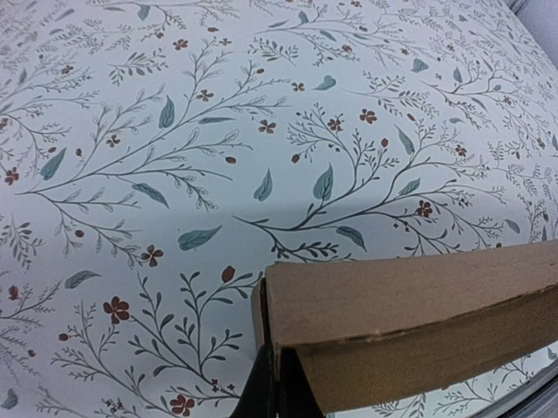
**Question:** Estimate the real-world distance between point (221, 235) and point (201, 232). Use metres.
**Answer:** 0.014

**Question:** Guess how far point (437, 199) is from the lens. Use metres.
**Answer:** 0.231

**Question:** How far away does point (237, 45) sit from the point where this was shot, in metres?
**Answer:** 0.267

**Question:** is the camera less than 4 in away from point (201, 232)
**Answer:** No

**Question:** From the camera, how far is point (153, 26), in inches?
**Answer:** 10.6

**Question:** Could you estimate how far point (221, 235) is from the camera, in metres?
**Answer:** 0.201

